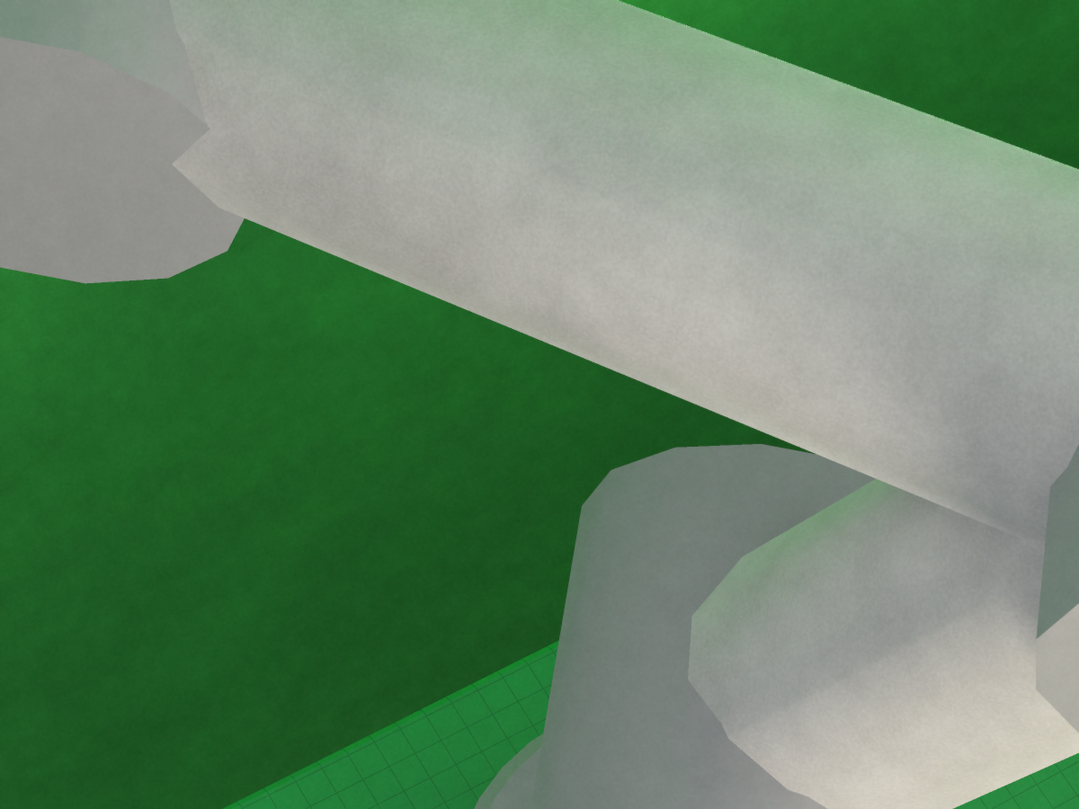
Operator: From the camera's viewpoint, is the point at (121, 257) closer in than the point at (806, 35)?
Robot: yes
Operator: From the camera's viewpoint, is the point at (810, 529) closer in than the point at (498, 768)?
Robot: yes
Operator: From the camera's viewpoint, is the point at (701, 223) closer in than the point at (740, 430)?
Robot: yes
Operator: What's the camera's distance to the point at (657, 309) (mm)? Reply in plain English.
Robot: From where the picture was taken, the point at (657, 309) is about 675 mm away.
